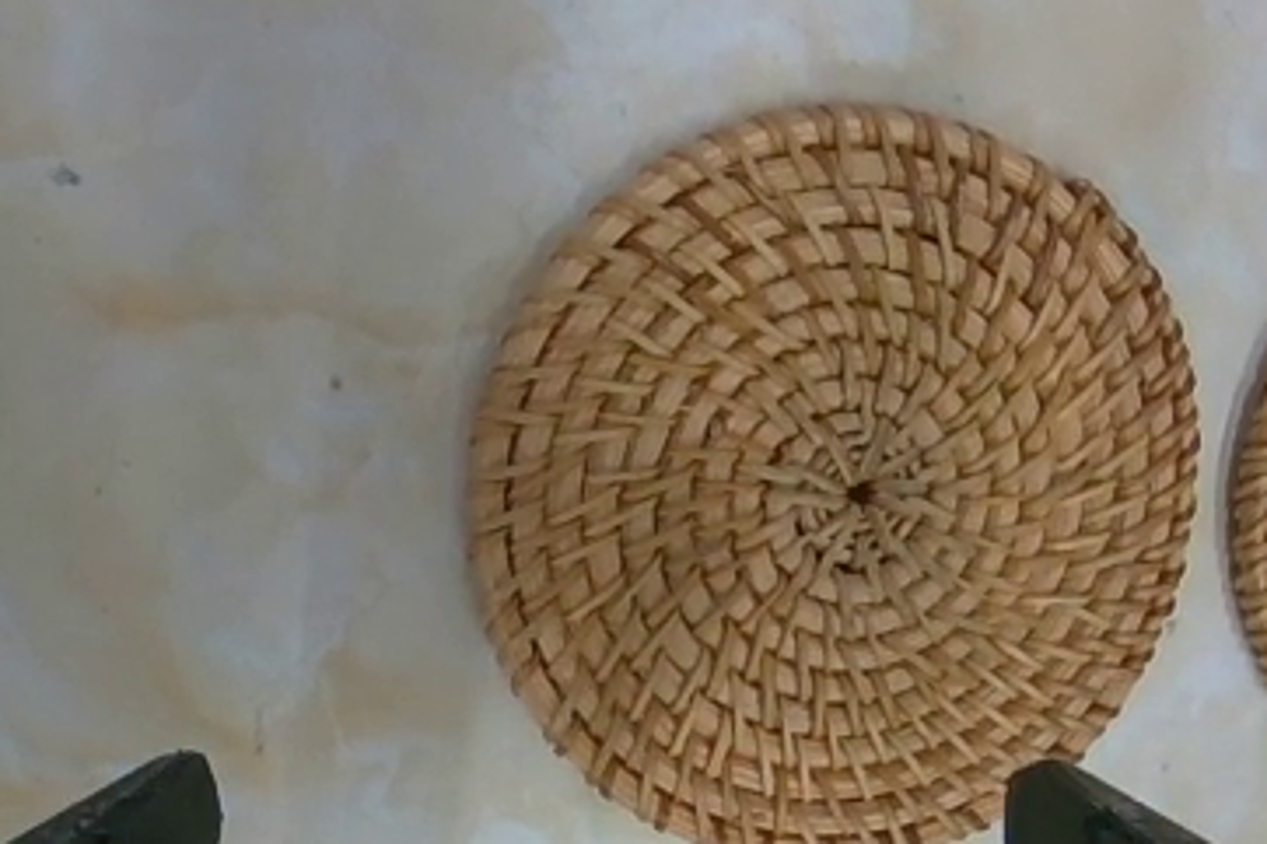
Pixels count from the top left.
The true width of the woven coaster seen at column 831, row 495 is 10.5 centimetres.
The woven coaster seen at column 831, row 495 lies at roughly 19.0 centimetres from the camera.
